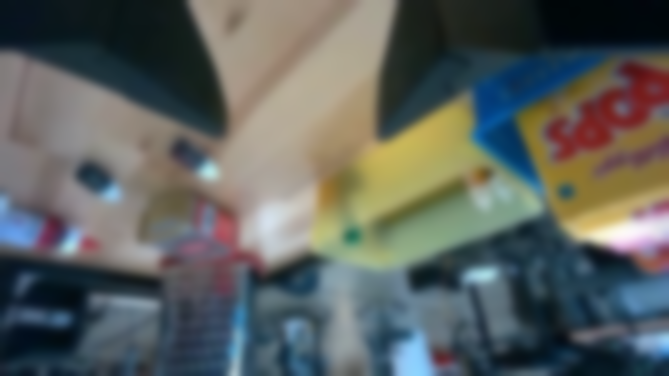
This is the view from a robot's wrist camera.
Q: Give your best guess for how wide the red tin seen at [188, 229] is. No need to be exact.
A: 10 cm
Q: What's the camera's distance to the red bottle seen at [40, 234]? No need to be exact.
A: 35 cm
